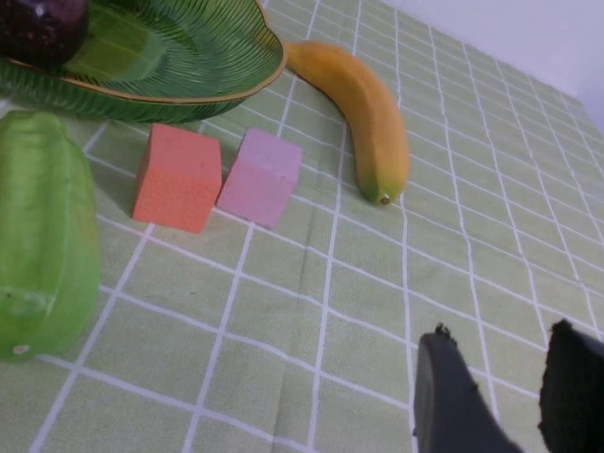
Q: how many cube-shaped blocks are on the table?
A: there are two blocks.
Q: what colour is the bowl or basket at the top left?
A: it's green.
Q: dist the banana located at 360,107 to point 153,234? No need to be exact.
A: 8in
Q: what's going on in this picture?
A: a gripper is over a table with a pale green checked cloth, where there are a couple of blocks, a banana, a big green fruit or vegetable, and a green bowl or basket with something dark purple in it.
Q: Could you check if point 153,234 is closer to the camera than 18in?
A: yes
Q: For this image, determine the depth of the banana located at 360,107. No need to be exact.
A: 16in
